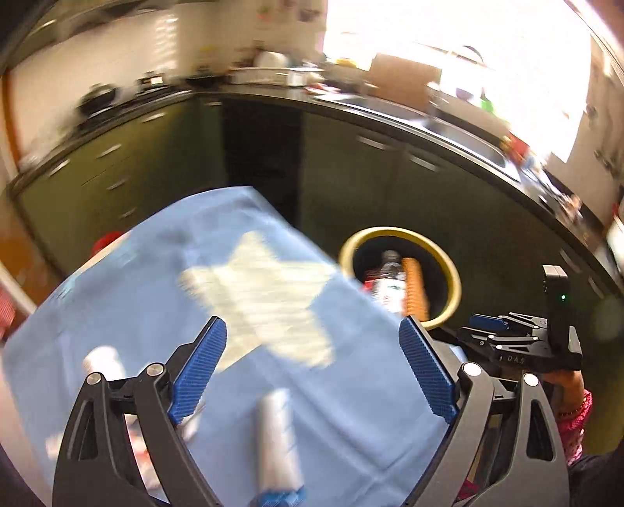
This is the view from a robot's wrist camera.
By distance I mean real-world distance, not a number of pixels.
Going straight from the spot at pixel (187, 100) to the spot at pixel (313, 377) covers 62.1 inches.
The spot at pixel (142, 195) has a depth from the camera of 47.9 inches.
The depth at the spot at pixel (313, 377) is 9.4 inches.
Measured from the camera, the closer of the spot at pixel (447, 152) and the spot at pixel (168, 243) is the spot at pixel (168, 243).
